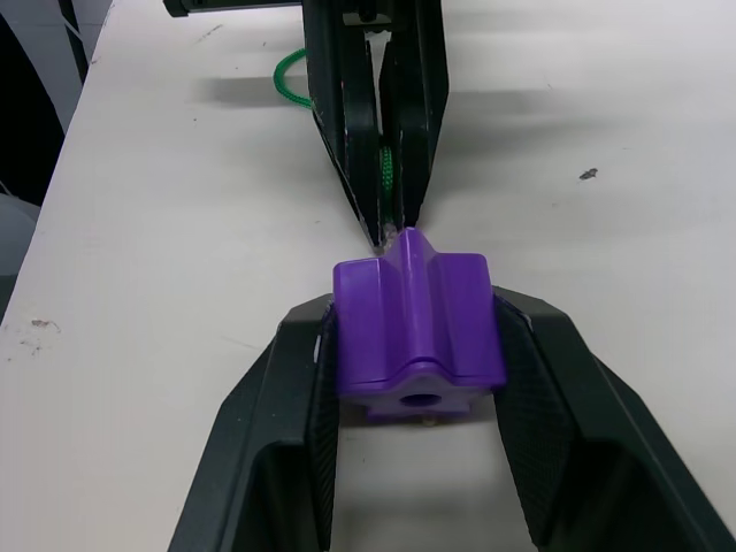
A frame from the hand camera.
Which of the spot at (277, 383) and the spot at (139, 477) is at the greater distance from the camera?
spot at (139, 477)
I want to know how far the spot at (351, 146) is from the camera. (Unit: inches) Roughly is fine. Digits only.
4
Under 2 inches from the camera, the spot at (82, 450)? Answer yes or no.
No.
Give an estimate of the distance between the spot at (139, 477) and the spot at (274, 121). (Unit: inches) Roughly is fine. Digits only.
4
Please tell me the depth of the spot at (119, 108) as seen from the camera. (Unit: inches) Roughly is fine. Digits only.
6
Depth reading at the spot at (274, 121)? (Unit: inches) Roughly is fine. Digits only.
6
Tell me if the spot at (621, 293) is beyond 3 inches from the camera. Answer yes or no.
Yes.
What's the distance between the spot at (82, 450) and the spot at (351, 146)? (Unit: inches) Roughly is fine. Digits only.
3
